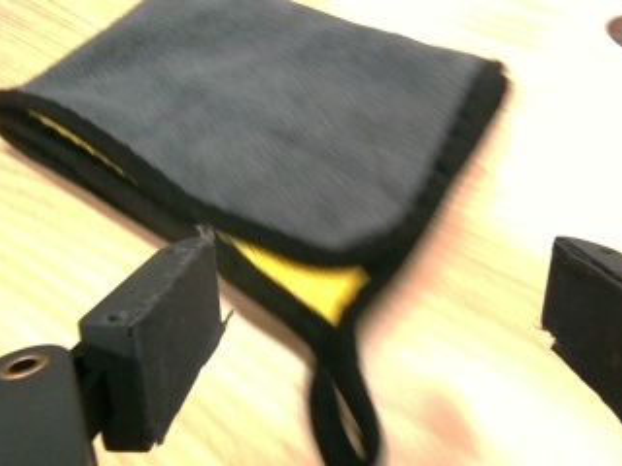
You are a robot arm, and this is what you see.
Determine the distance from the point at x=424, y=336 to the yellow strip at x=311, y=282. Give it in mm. The straight-line distance between the point at x=424, y=336 and the yellow strip at x=311, y=282 is 45 millimeters.
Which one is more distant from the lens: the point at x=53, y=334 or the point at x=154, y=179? Comparing the point at x=53, y=334 with the point at x=154, y=179, the object at greater depth is the point at x=154, y=179.
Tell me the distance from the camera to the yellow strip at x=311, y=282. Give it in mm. The depth of the yellow strip at x=311, y=282 is 158 millimeters.
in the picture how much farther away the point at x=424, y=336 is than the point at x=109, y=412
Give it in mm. The depth gap between the point at x=109, y=412 and the farther point at x=424, y=336 is 82 millimeters.
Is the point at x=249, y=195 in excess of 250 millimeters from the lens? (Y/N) N
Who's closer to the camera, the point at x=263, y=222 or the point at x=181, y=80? Between the point at x=263, y=222 and the point at x=181, y=80, the one closer to the camera is the point at x=263, y=222.
